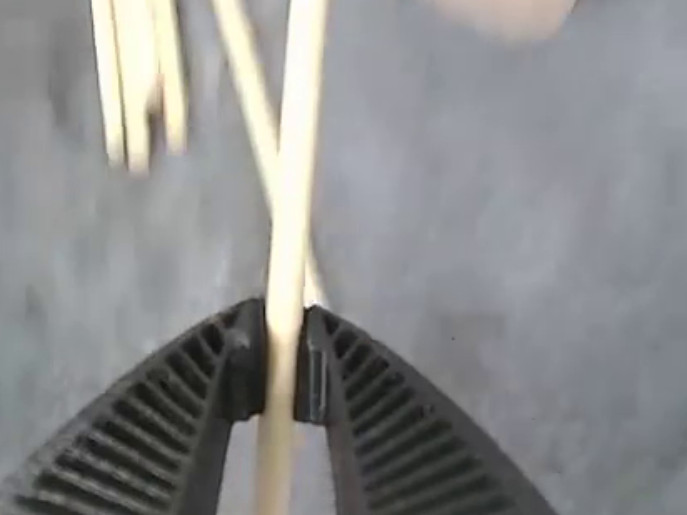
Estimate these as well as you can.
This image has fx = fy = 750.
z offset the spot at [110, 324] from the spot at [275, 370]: 5.6 cm.
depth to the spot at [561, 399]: 19.7 cm.
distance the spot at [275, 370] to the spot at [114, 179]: 8.6 cm.
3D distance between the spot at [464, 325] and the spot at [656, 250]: 5.7 cm.
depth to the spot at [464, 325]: 19.7 cm.
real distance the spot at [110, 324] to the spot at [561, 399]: 11.5 cm.
